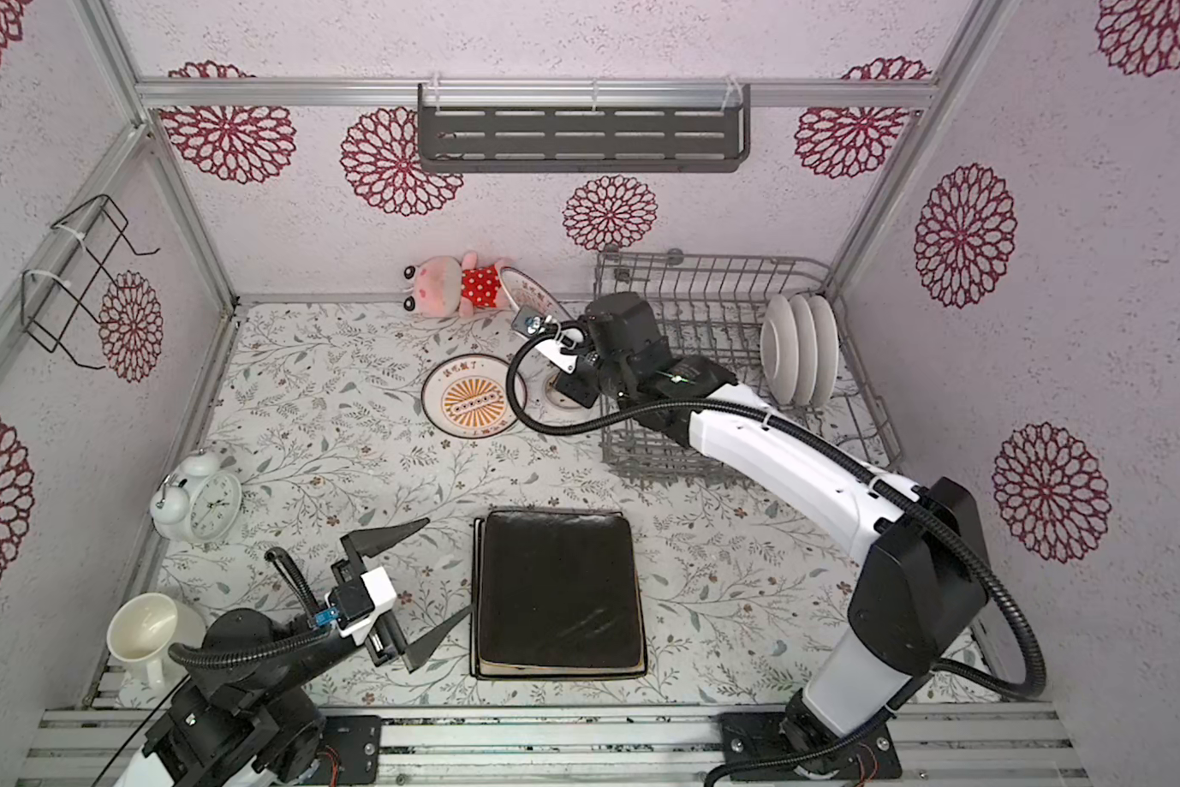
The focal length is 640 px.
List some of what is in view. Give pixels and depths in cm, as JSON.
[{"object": "white alarm clock", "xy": [202, 502], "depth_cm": 87.2}]
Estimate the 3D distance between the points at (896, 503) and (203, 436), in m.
0.981
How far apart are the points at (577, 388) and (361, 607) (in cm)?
35.7
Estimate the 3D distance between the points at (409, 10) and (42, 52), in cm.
45.6
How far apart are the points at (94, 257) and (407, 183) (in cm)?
48.4
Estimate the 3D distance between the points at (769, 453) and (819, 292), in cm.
78.3
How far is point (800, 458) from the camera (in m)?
0.518
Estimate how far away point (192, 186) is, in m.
1.080
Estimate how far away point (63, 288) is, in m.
0.765
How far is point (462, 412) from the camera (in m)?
1.059
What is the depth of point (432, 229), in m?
1.160
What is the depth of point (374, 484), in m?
0.987
